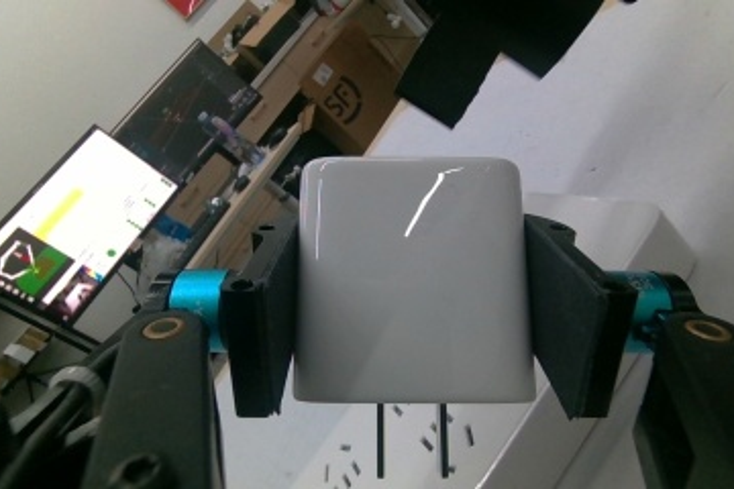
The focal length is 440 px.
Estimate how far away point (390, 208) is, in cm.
8.1
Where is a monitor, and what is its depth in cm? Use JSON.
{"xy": [45, 259], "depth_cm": 146.2}
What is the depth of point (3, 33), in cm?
245.6
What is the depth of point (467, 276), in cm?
7.9
